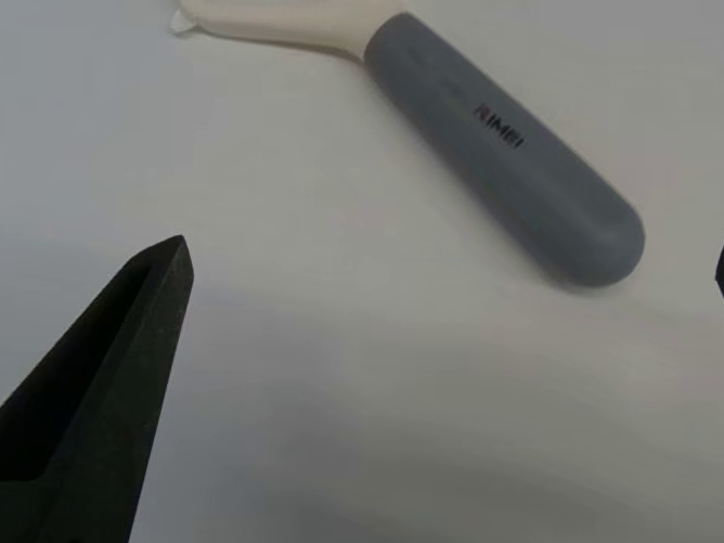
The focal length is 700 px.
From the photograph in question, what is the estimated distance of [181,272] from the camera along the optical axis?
0.12m

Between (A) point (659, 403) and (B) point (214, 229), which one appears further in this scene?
(B) point (214, 229)

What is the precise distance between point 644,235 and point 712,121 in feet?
0.15

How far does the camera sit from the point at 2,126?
209 millimetres

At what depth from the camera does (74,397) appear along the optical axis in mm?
90

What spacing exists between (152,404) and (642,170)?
0.465 ft

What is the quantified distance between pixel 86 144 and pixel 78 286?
0.04m

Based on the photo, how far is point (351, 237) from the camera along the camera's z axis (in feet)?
0.63

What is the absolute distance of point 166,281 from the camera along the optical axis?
0.358 feet

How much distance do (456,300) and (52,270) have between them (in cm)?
11.2

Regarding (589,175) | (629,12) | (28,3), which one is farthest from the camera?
(28,3)

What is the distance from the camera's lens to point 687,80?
0.616ft

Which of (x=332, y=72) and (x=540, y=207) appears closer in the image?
(x=540, y=207)

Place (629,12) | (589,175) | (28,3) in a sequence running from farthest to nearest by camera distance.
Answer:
(28,3)
(629,12)
(589,175)

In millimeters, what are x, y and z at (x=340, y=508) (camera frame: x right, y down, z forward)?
(-5, 61, 180)

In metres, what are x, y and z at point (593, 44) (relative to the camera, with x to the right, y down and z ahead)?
(0.065, -0.063, 0.193)

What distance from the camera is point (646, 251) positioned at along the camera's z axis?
181mm

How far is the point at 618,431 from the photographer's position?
17.4cm

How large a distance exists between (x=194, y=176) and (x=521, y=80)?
0.10 m

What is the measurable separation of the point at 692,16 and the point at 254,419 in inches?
6.45

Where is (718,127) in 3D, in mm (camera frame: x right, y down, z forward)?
(97, -39, 185)

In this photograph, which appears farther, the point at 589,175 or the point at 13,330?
the point at 13,330

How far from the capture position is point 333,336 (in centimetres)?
18.7
